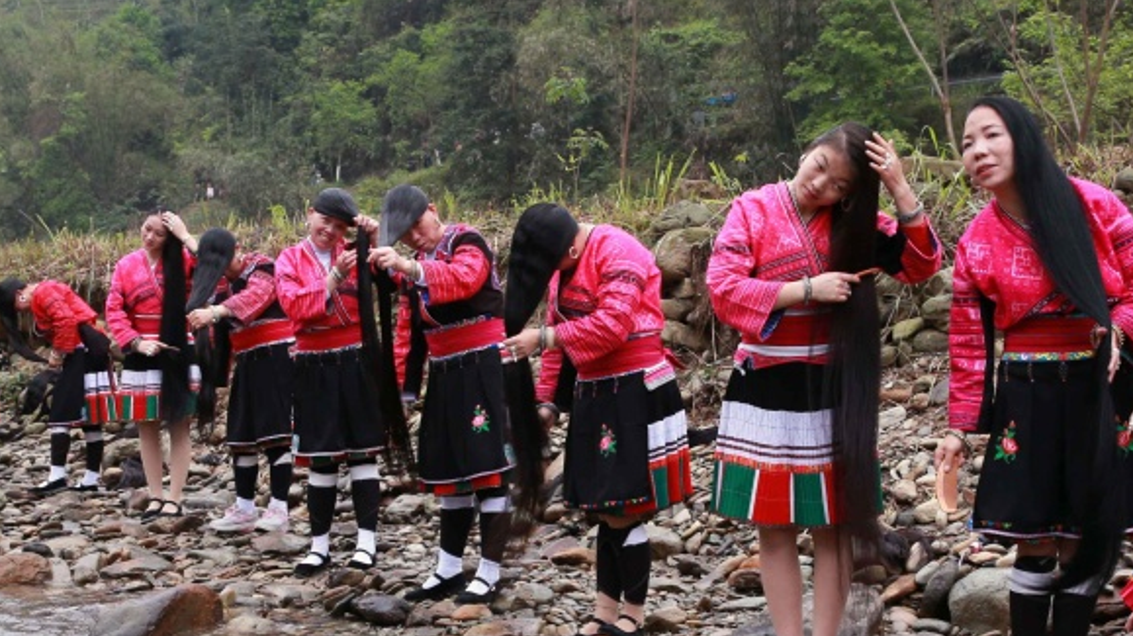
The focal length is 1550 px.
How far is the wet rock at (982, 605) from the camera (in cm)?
630.9
